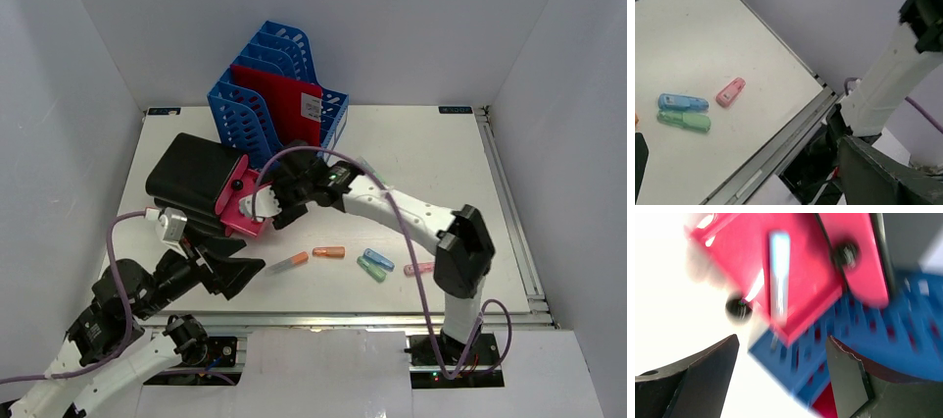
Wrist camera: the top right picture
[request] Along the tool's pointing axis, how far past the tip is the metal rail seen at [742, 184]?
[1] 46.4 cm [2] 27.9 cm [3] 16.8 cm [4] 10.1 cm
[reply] [3]
